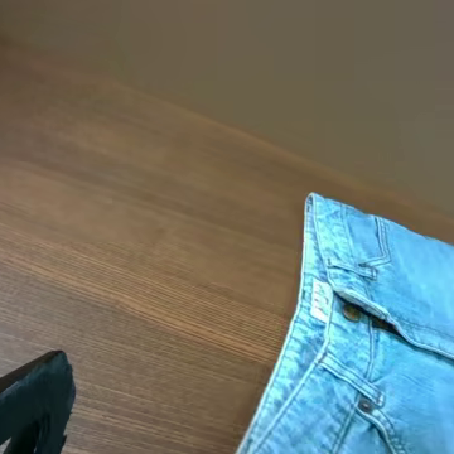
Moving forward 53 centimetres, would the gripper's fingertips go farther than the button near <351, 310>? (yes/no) Yes
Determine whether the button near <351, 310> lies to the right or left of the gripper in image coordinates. right
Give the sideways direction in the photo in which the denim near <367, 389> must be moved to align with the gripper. left
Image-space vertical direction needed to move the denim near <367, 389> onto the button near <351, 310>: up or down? up
